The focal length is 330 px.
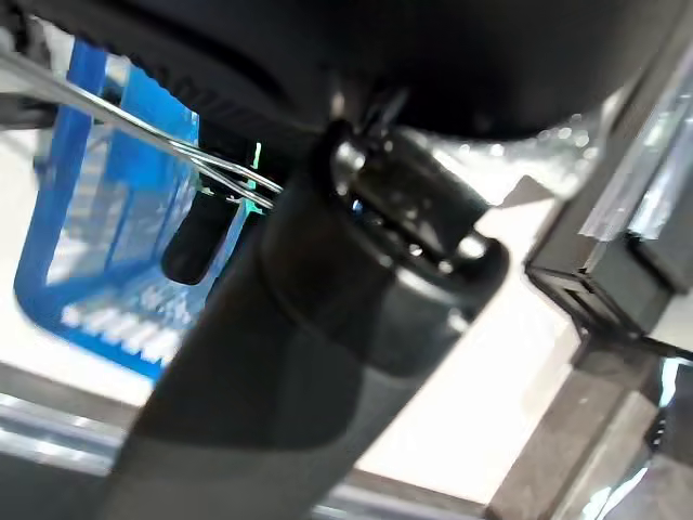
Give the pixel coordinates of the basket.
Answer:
(109, 217)

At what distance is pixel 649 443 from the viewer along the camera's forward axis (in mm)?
794

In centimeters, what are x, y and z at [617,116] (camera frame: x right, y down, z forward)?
(50.3, -30.3, 59.5)

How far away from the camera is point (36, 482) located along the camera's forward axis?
1.228ft

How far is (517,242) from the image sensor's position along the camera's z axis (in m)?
0.70

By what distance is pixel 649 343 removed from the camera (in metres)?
0.71

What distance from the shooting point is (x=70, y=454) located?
0.38 metres

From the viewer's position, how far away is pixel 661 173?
53.5 centimetres

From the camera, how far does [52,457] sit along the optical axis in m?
0.38

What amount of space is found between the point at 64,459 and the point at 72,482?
3.2 centimetres

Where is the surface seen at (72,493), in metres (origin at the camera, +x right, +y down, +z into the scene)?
(-0.336, 0.262, 0.389)

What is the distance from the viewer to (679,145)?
1.736ft
